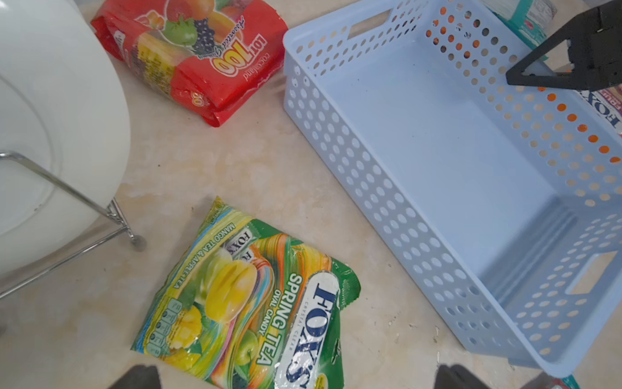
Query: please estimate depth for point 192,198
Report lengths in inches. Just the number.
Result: 11.0
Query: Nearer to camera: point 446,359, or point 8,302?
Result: point 8,302
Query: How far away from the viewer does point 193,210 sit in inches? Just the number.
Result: 10.8
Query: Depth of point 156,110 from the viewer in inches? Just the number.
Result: 11.9
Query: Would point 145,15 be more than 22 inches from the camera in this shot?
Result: No
